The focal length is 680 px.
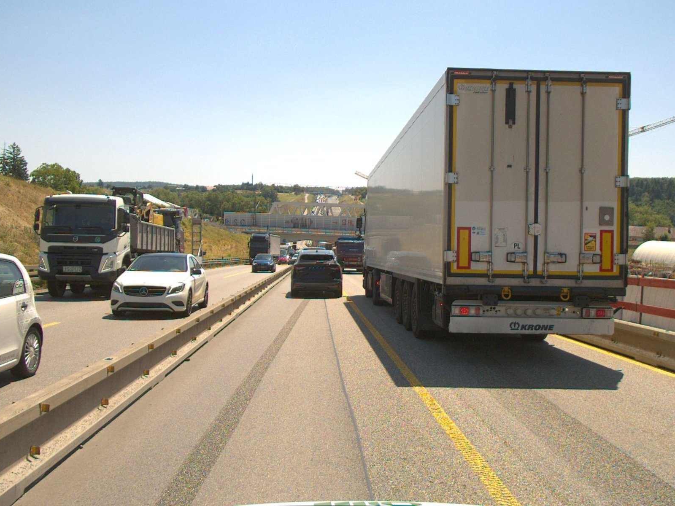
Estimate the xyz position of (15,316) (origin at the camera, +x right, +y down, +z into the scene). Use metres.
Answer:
(-3.56, 0.67, 7.52)

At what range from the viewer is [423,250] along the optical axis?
1159cm

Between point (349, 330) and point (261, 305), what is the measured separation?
6.48 metres

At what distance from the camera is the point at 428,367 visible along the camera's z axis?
9.13 meters

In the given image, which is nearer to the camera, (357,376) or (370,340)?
(357,376)

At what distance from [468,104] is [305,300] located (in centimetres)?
1302

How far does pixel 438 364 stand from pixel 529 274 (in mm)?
1696

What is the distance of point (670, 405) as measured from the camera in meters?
7.09

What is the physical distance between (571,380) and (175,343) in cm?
504

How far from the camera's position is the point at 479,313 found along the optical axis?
9182 mm

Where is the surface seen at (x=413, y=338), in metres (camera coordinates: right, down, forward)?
(1.37, 1.47, 12.32)

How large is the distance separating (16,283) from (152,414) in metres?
2.65

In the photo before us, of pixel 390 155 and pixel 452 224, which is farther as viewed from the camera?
pixel 390 155

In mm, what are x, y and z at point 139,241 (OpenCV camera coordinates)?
(-7091, -382, 24251)

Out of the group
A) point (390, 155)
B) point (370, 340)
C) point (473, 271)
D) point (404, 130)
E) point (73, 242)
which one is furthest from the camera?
point (73, 242)

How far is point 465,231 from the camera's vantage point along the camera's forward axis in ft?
29.7

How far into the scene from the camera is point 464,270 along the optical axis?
29.6 ft

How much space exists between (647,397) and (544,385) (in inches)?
45.2

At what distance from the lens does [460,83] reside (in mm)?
9029

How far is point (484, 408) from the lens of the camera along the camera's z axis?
677 cm

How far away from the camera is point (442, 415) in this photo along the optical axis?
6445 mm

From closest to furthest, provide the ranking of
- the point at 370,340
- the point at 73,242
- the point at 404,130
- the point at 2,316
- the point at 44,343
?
the point at 2,316 → the point at 44,343 → the point at 370,340 → the point at 404,130 → the point at 73,242
